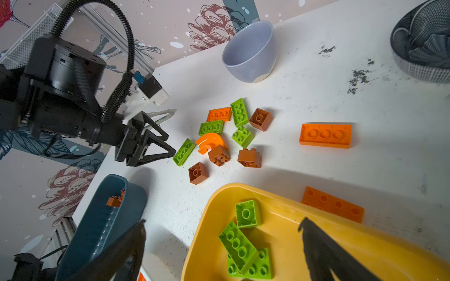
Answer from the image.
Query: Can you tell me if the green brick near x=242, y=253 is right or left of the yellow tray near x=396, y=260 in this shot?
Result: left
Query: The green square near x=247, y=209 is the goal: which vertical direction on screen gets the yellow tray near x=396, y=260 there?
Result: up
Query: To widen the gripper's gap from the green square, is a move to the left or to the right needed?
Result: left
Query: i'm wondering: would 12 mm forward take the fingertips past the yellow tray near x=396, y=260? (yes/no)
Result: No
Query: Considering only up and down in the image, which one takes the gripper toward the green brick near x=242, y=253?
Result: down
